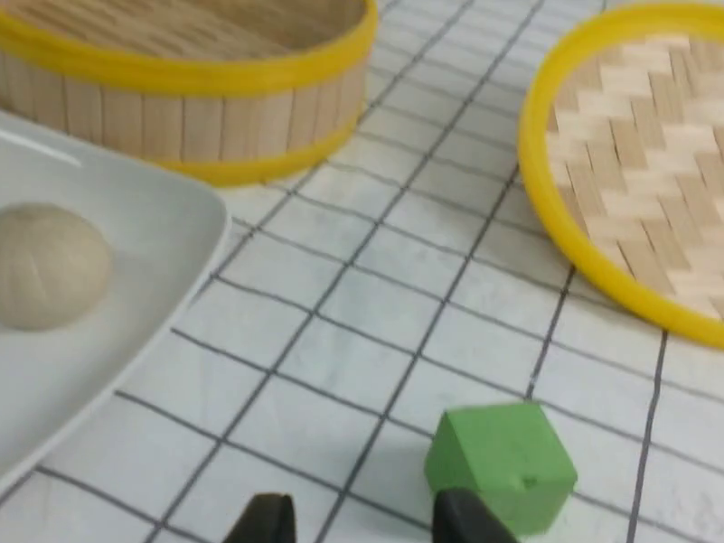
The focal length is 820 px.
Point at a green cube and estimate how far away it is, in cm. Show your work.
Location: (499, 457)
Edges: (438, 425), (570, 492)
Span in the image = sqrt((570 - 438)**2 + (492 - 425)**2) = 148 px
True span ~ 4.6 cm
Distance from the camera = focal length * true span / span in the image = 820 * 4.6 / 148 = 25.5 cm
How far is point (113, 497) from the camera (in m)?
0.268
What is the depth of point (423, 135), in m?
0.479
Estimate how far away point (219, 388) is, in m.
0.309
